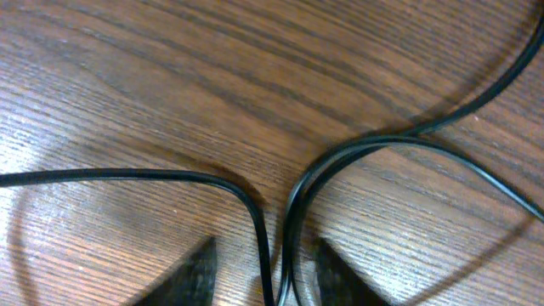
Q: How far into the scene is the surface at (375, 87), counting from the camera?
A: 89 mm
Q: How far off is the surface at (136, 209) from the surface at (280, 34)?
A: 75 mm
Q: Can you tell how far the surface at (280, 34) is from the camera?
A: 85 mm
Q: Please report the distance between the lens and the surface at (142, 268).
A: 98 mm
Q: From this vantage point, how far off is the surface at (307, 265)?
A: 101 mm
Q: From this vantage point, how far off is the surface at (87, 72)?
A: 84 mm
